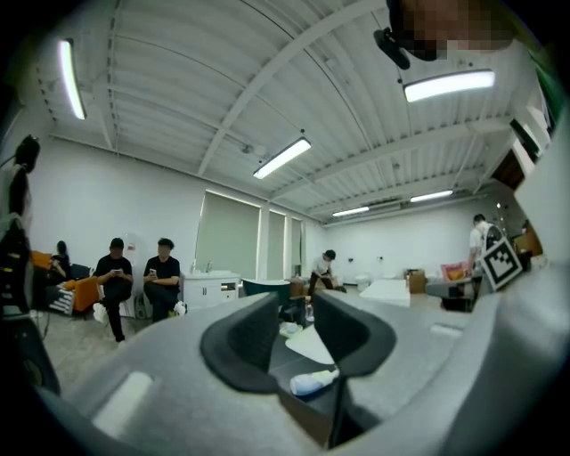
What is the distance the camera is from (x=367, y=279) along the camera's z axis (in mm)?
3705

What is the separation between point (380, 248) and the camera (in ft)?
12.744

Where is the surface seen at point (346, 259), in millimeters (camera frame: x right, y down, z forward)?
(1973, 1245, 4531)

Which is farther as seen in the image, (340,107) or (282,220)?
(282,220)

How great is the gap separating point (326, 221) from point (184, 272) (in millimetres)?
4601

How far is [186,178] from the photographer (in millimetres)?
2268

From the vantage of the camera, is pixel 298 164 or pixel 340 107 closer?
pixel 340 107

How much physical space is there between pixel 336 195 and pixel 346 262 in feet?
8.074

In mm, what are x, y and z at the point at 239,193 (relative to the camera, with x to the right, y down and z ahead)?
(-1301, -775, 3158)

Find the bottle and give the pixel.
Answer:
[314, 382]

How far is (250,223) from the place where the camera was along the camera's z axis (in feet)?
10.920

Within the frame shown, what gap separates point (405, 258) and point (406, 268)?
30.2 cm

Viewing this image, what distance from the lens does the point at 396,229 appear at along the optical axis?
12.036 ft

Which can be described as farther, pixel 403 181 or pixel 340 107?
pixel 403 181

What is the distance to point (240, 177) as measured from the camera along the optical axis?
277.7 cm

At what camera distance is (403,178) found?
98.20 inches

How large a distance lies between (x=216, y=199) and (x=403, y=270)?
18.038ft

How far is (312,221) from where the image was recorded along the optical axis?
193.99 inches
